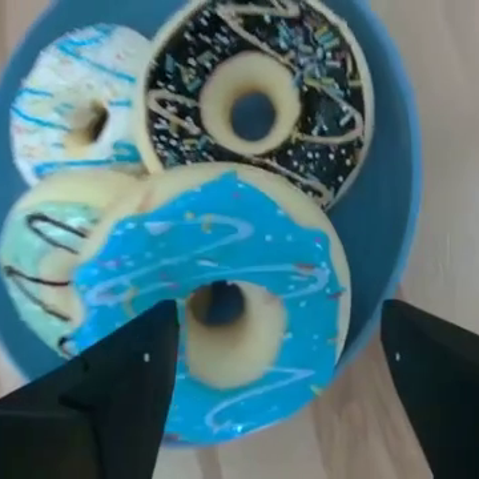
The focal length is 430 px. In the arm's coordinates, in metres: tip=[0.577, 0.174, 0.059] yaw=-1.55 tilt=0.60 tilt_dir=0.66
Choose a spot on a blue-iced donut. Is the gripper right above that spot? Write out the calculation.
Blue-iced donut: at (210, 300)
Where the gripper would land: (285, 315)
Offset right in the image ≈ -0.022 m
Offset up in the image ≈ 0.004 m
Image right, in the arm's axes = (cos(yaw), sin(yaw)) = (cos(-1.55), sin(-1.55)) = (0.021, -1.000)
Image up, in the arm's axes = (-sin(yaw), cos(yaw)) = (1.000, 0.021)
Move = offset right × image right + offset up × image up = -0.022 × (0.021, -1.000) + 0.004 × (1.000, 0.021) = (0.004, 0.022) m
New position = tip + move = (0.577, 0.174) + (0.004, 0.022) = (0.581, 0.196) m
Length of the move = √(0.004² + 0.022²) = 0.022 m
Lined up (within 0.02 m)? 0.022 ≥ 0.02, so no
